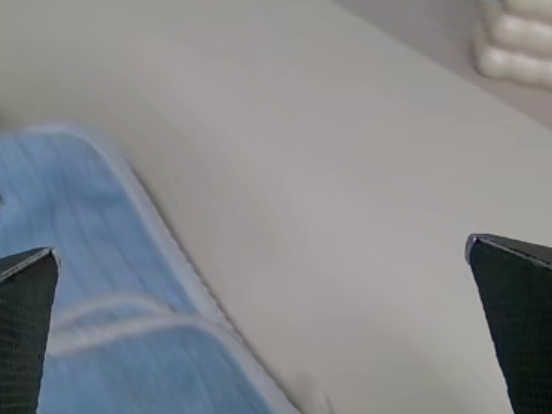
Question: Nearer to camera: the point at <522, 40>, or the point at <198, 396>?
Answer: the point at <198, 396>

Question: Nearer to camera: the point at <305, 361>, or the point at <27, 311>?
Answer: the point at <27, 311>

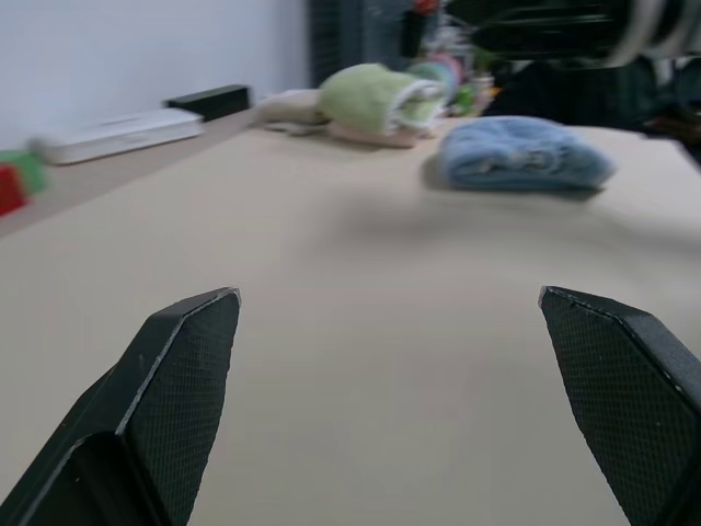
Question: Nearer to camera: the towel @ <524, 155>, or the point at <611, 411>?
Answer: the point at <611, 411>

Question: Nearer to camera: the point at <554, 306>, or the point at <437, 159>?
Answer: the point at <554, 306>

